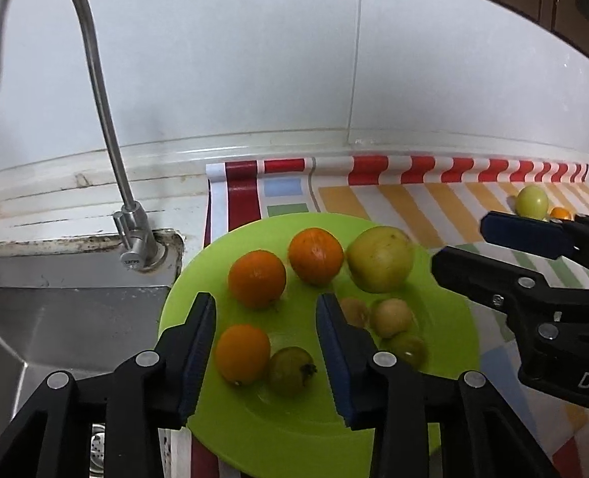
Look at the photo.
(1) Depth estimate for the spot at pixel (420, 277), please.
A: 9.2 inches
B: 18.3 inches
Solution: A
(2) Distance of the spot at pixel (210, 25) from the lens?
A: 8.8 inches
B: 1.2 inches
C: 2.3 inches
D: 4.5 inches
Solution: A
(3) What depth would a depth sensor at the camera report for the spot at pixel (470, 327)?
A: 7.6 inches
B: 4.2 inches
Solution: A
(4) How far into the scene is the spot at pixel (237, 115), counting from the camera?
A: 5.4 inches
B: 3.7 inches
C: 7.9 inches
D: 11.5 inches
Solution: D
